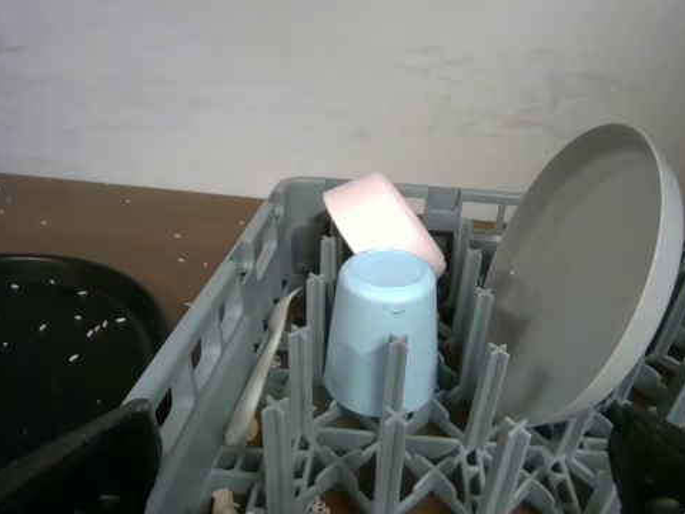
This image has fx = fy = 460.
The point at <201, 483> sits 24.9 cm from the camera.
In this image, the depth of the point at <124, 143> is roughly 65.5 cm.
Relative to the camera, the point at <303, 250> sits at a depth of 45.4 cm.
The straight-line distance between the point at <201, 483> and the point at <253, 180> is 46.0 cm.
The depth of the point at <361, 222> is 33.3 cm.
